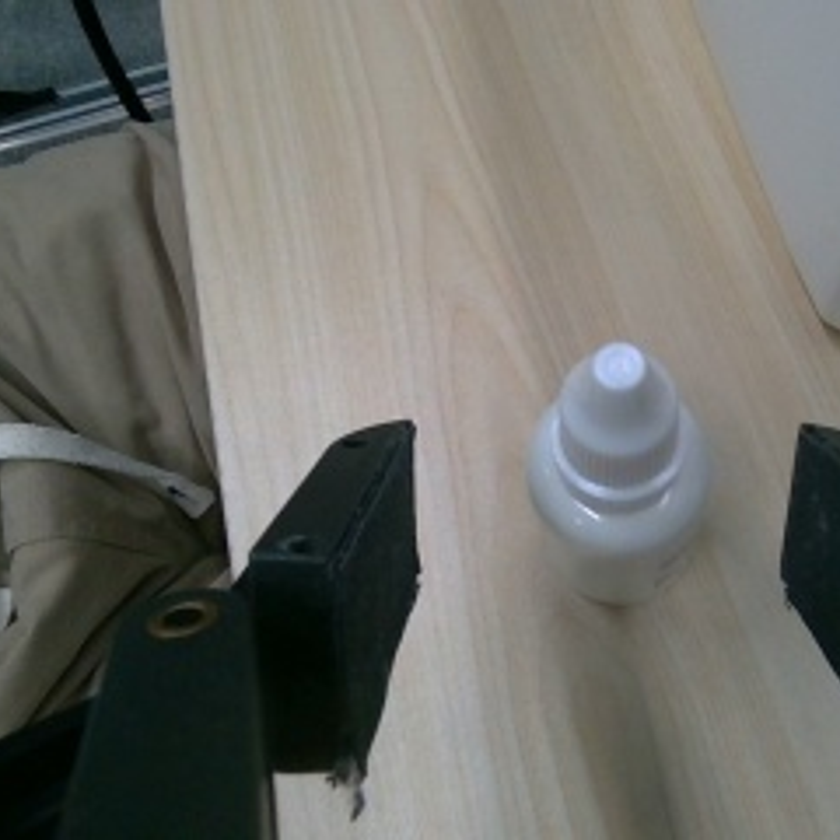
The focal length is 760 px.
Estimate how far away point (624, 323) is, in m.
0.192
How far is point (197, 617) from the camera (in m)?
0.067
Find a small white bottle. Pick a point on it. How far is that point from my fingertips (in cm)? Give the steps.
Where the fingertips would meet: pixel (587, 464), depth ~ 11.2 cm
Small white bottle: pixel (617, 460), depth ~ 10.3 cm
Ahead = object depth - fingertip depth = 10.3 - 11.2 = -0.9 cm
Right of the fingertips ~ 0.3 cm
Down from the fingertips ~ -0.1 cm
Distance = sqrt(ahead**2 + right**2 + down**2) = sqrt((-0.9)**2 + 0.3**2 + (-0.1)**2) = 1.0 cm
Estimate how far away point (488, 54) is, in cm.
23.1
